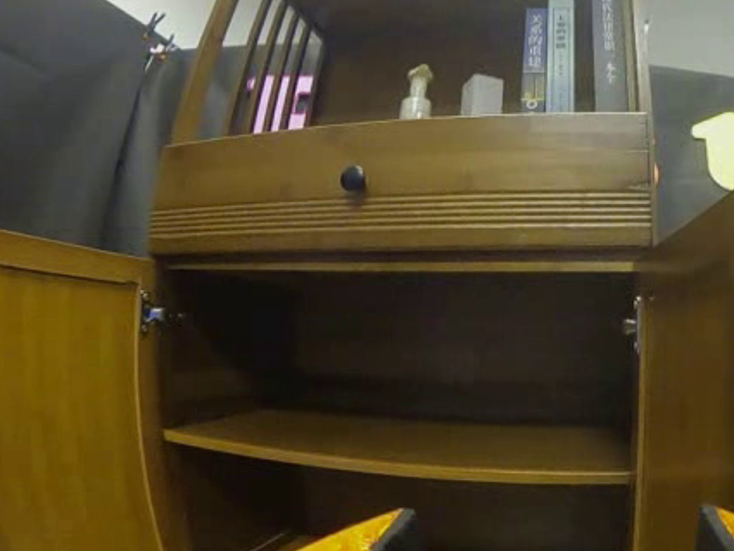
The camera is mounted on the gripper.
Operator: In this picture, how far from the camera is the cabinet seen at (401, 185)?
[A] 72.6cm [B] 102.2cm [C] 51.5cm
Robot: [C] 51.5cm
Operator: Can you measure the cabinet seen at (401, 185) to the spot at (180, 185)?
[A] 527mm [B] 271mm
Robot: [B] 271mm
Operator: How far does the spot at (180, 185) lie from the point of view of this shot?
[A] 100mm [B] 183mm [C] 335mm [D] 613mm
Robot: [D] 613mm
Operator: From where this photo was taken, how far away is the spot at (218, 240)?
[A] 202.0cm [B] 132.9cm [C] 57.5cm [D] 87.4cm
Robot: [C] 57.5cm
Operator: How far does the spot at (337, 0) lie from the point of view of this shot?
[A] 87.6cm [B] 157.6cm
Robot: [A] 87.6cm
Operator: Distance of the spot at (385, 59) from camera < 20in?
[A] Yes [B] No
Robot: [B] No
